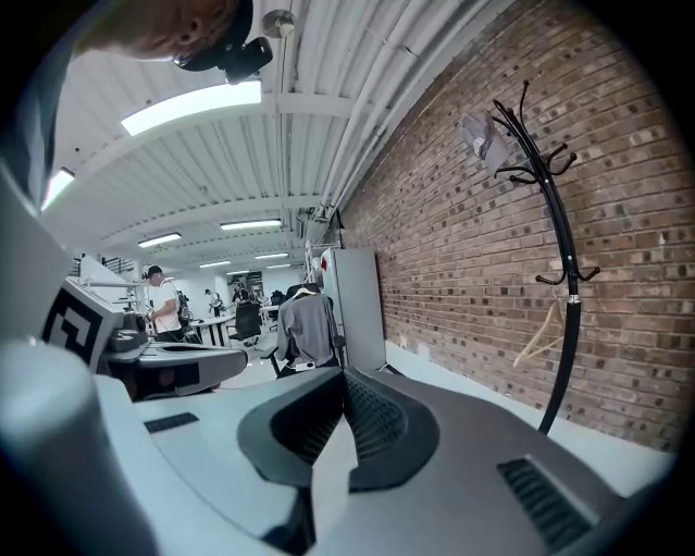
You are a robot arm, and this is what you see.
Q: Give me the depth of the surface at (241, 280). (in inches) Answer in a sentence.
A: From where the picture was taken, the surface at (241, 280) is about 168.6 in away.
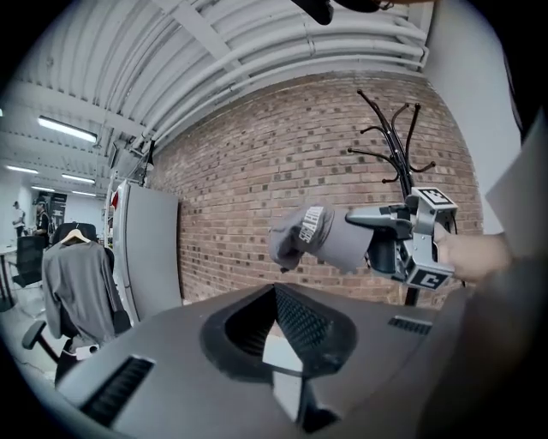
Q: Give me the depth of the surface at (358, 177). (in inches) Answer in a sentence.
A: From where the picture was taken, the surface at (358, 177) is about 26.6 in away.
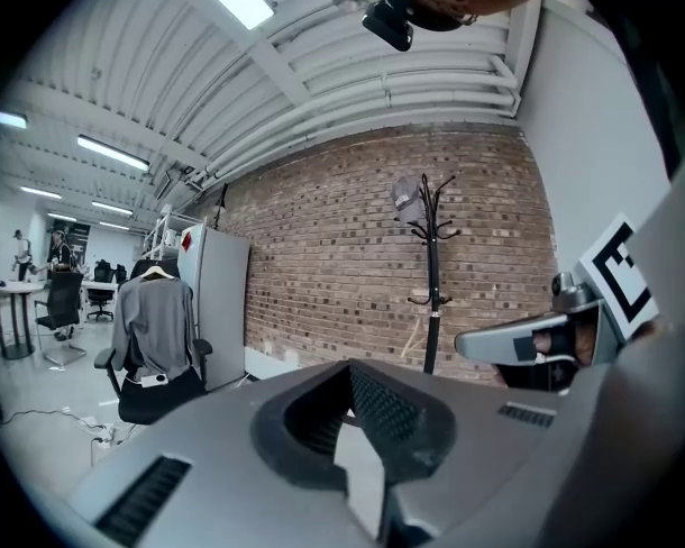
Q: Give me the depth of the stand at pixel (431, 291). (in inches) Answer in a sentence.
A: From where the picture was taken, the stand at pixel (431, 291) is about 31.2 in away.
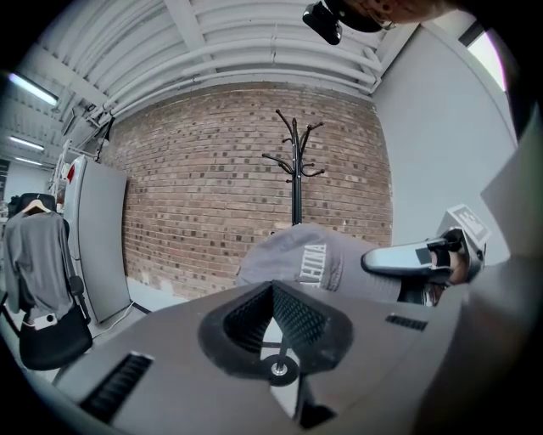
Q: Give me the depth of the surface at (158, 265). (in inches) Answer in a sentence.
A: From where the picture was taken, the surface at (158, 265) is about 37.4 in away.
